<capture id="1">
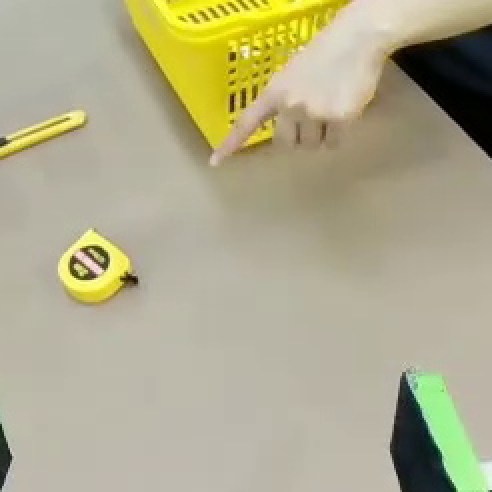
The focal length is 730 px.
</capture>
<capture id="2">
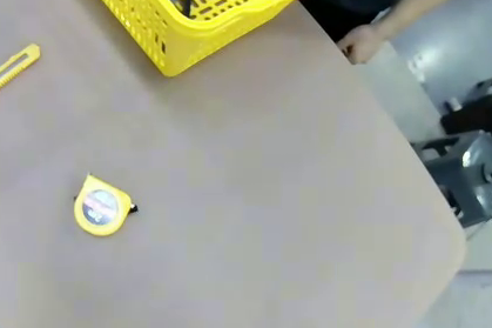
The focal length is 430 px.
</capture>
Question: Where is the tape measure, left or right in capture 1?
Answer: left

